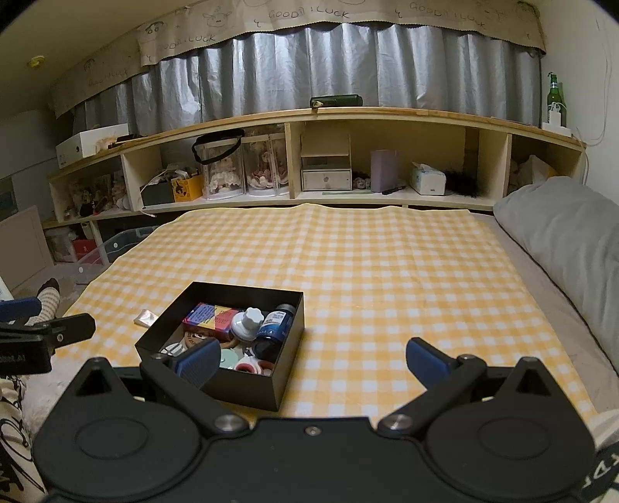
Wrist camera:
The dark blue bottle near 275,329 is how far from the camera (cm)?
Around 38.3 cm.
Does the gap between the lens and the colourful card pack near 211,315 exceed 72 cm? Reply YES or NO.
NO
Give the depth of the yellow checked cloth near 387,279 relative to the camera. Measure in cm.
Around 56.0 cm.
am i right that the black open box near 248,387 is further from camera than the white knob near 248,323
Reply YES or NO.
NO
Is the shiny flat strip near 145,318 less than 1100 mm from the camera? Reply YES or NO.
YES
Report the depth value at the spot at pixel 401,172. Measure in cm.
Approximately 100.1 cm.
